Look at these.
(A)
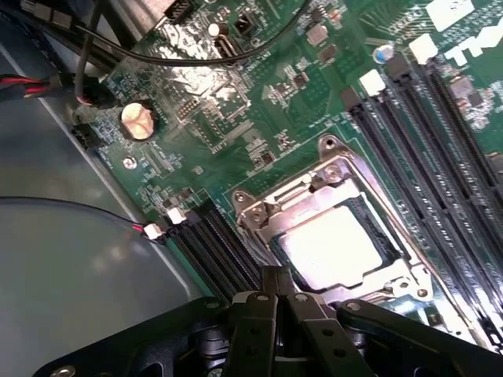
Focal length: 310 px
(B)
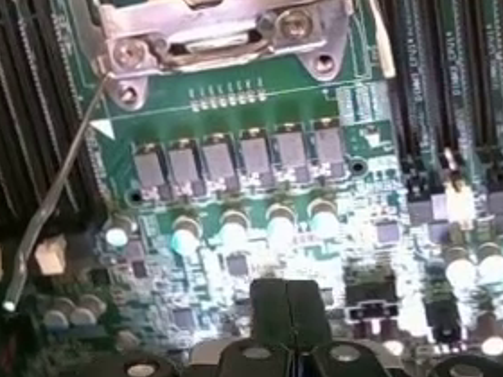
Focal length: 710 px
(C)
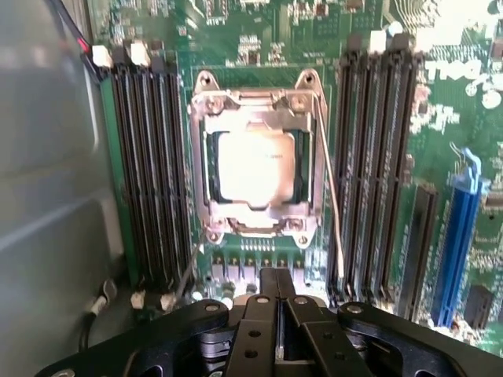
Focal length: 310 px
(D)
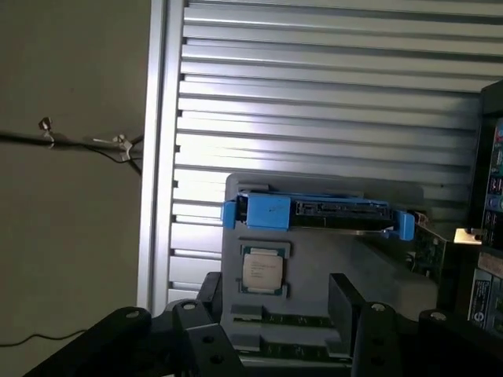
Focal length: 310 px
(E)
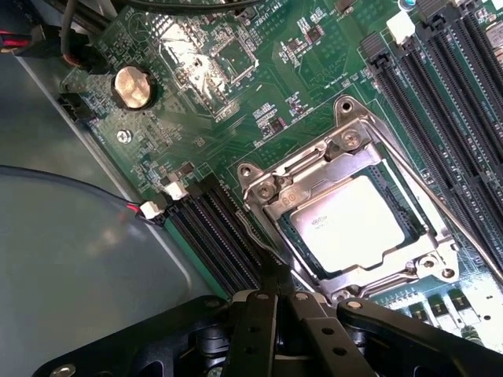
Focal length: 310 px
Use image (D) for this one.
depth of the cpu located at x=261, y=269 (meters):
0.330
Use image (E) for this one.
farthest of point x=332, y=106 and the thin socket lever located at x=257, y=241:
thin socket lever located at x=257, y=241
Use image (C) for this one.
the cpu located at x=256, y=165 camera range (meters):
0.174
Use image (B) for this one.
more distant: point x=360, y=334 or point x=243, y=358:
point x=360, y=334
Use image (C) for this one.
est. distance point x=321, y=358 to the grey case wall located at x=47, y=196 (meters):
0.139
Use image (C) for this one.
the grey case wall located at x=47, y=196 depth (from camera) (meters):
0.145
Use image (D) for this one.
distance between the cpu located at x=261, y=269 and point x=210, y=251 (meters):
0.063
